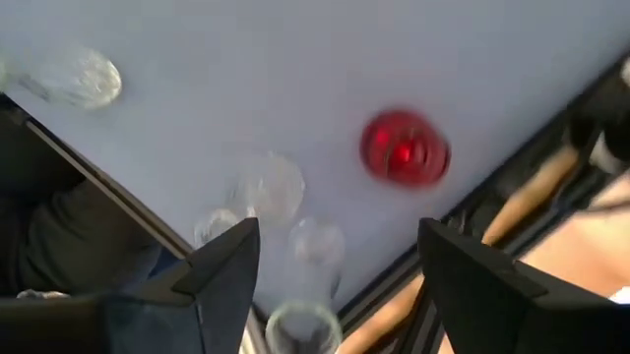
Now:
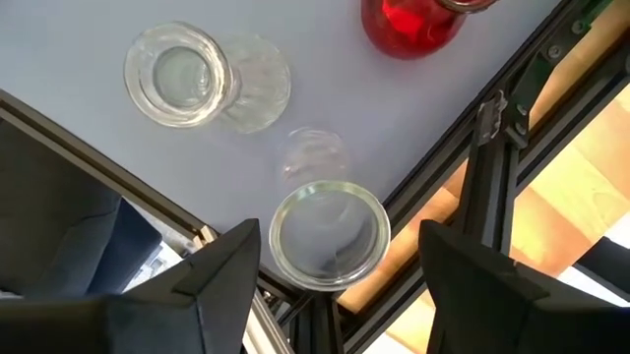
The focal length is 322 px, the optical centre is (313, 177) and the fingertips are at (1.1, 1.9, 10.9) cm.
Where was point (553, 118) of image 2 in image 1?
[502, 242]
